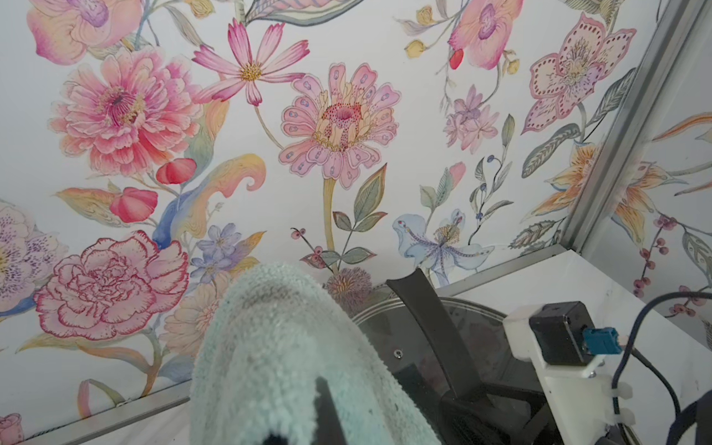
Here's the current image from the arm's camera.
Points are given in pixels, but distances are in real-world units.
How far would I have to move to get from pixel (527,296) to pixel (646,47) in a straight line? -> about 380 millimeters
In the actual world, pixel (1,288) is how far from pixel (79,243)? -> about 80 millimeters
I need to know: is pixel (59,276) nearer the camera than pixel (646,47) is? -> yes
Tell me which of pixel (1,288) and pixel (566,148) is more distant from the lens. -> pixel (566,148)
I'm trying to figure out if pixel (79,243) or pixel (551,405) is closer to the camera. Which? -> pixel (551,405)
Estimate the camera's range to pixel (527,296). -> about 644 millimeters
